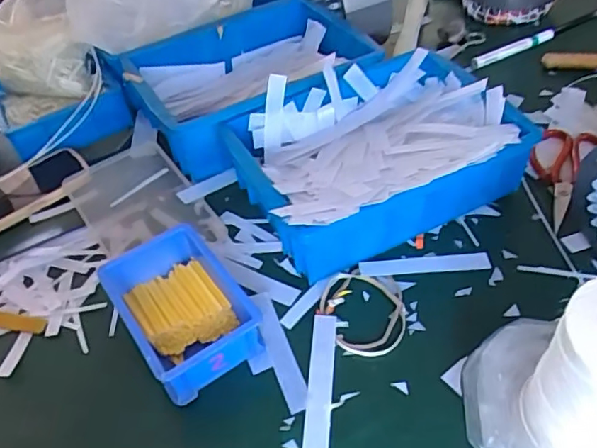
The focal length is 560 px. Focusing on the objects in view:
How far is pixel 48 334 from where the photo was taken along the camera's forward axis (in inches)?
21.36

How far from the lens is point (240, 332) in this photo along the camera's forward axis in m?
0.46

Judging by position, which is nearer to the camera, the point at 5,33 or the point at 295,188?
the point at 295,188

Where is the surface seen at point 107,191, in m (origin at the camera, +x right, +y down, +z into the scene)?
(-0.222, -0.038, 0.648)

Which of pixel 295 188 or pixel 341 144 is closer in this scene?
pixel 295 188

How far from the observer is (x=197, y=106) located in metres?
0.74

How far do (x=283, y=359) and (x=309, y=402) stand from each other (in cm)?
5.2

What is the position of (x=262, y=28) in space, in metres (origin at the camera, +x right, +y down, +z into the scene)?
(-0.050, -0.273, 0.777)

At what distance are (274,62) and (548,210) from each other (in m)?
0.41

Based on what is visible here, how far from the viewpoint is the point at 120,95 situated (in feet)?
2.42

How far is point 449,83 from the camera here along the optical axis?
638 millimetres

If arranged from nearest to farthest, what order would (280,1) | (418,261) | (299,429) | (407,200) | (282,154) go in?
(299,429) < (407,200) < (418,261) < (282,154) < (280,1)

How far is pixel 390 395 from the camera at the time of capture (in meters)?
0.46

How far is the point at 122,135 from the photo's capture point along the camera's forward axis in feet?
2.46

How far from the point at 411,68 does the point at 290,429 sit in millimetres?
430

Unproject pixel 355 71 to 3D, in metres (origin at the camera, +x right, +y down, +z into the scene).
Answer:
(0.064, -0.173, 0.631)

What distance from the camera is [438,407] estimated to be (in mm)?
452

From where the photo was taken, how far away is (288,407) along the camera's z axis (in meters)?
0.46

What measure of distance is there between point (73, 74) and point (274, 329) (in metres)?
0.46

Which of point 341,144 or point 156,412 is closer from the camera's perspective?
point 156,412

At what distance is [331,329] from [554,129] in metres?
0.38

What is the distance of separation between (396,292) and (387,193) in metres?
0.11

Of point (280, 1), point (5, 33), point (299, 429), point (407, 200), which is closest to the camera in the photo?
point (299, 429)
